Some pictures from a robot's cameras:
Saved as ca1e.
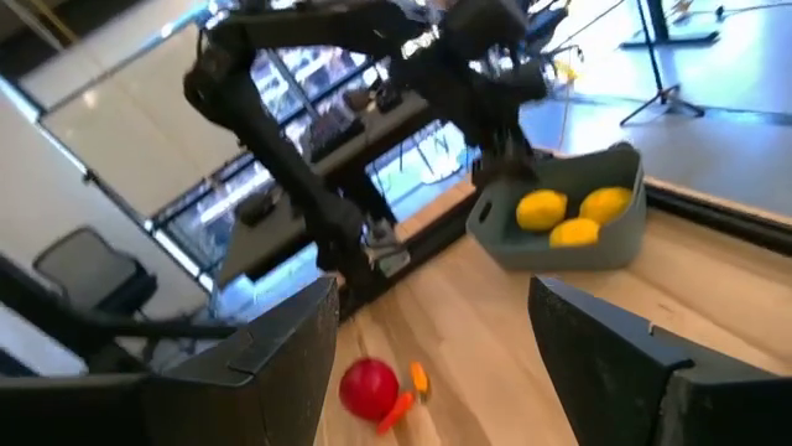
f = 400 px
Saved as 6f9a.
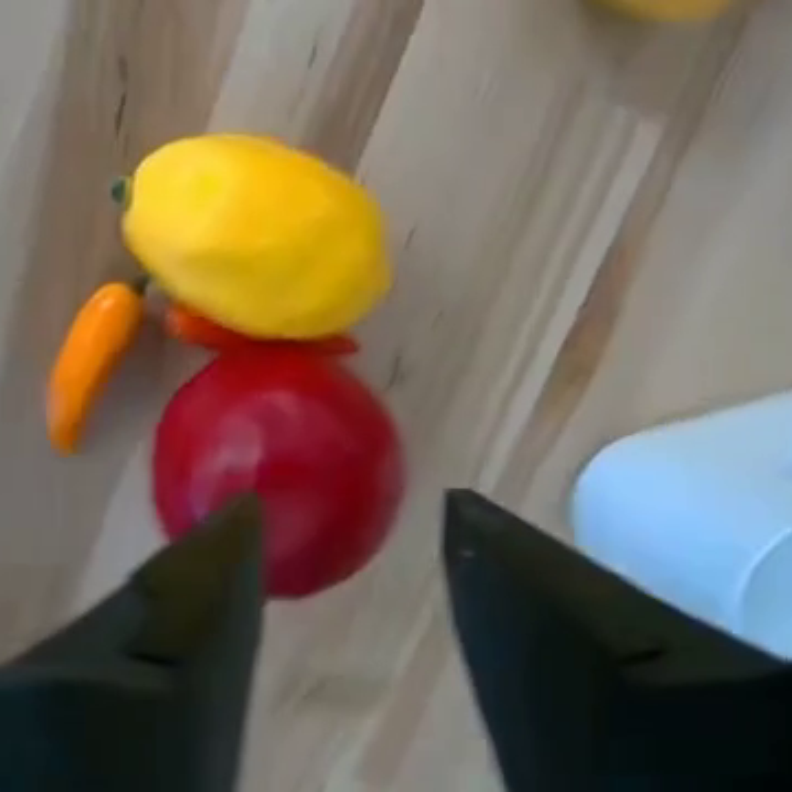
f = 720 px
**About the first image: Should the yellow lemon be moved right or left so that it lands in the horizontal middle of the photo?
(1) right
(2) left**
2

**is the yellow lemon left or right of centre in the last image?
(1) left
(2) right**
1

